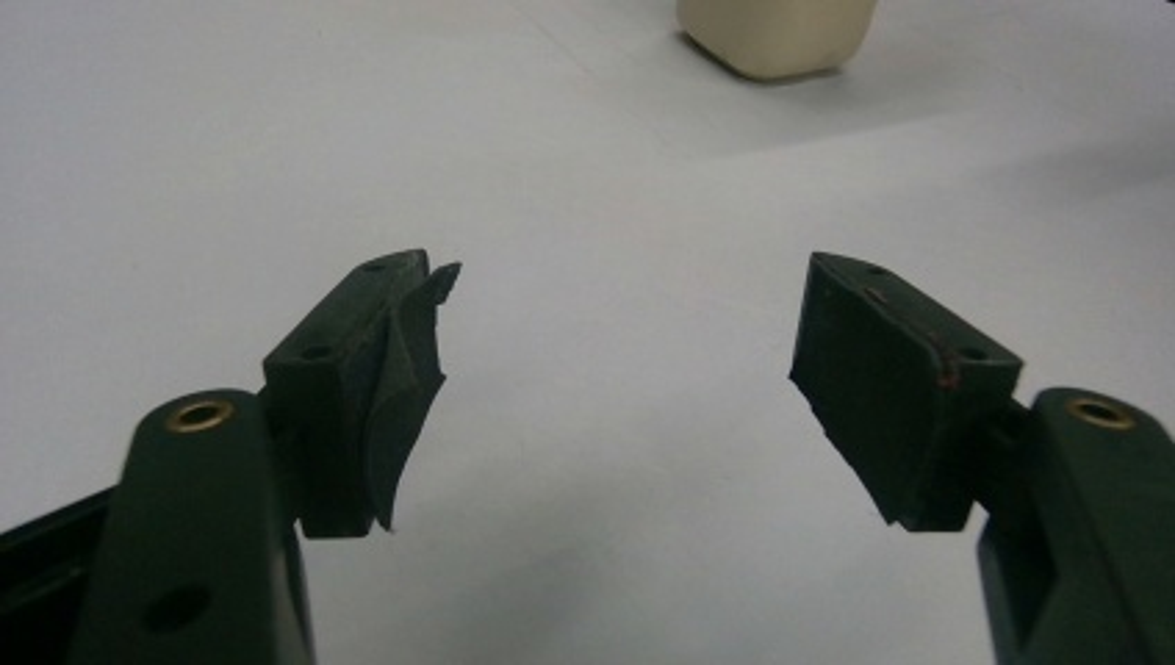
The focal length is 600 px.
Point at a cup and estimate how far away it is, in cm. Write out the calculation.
Position in the image: (777, 37)
Opposite edges: (688, 41), (863, 41)
Apparent span = 863 − 688 = 175 px
Physical span ≈ 8.8 cm
Depth = focal length × physical span ÷ apparent span = 600 × 8.8 ÷ 175 = 30.2 cm
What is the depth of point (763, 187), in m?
0.24
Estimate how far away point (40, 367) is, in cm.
15.0
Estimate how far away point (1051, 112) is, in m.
0.32
